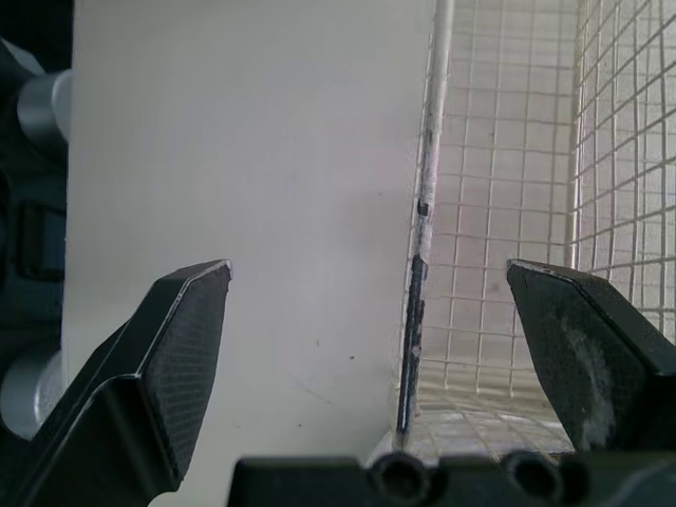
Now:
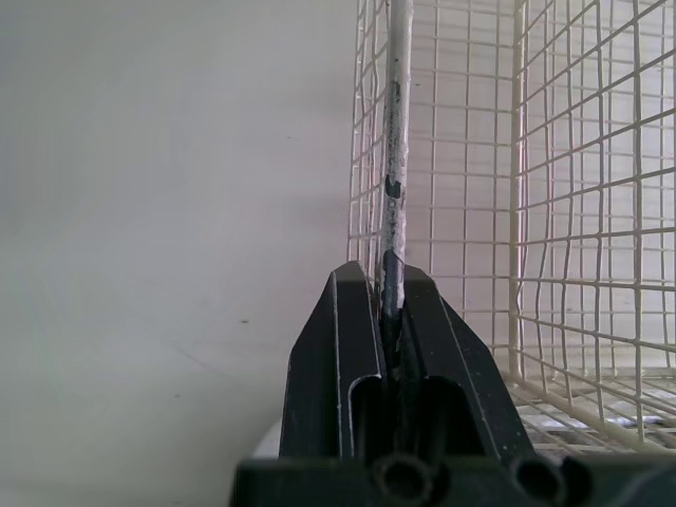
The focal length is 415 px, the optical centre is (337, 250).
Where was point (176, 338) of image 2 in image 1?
[295, 371]
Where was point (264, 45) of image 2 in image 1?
[349, 117]
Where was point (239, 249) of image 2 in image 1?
[342, 291]
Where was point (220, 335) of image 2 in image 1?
[331, 367]
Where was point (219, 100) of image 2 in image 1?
[316, 168]
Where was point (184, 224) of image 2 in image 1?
[295, 273]
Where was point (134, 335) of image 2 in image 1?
[261, 370]
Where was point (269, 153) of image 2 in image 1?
[361, 206]
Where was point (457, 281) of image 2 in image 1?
hidden
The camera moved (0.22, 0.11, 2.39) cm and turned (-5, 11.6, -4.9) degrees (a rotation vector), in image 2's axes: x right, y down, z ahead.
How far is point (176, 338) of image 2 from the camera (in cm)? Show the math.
In image 1: (295, 371)
Lens distortion: small
Corrected for the turn = (295, 371) rotated by (5, -11.6, 4.9) degrees = (200, 329)
Disparity in x = 200 − 176 = 24 px
Pixels from centre = 200 − 337 = -137 px
Depth = (focal length × move right − pixels from centre × move ahead) ÷ disparity = (415 × 0.22 − (-137) × 2.39) ÷ 24 = (91.3 − (-327.43)) ÷ 24 = 418.73 ÷ 24 = 17.4 cm
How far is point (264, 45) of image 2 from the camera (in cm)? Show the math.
In image 1: (349, 117)
Lens distortion: small
Corrected for the turn = (349, 117) rotated by (5, -11.6, 4.9) degrees = (277, 72)
Disparity in y = 72 − 45 = 27 px
Pixels from centre = 72 − 250 = -178 px
Depth = (focal length × move down − pixels from centre × move ahead) ÷ disparity = (415 × 0.11 − (-178) × 2.39) ÷ 27 = (45.65 − (-425.42)) ÷ 27 = 471.07 ÷ 27 = 17.4 cm
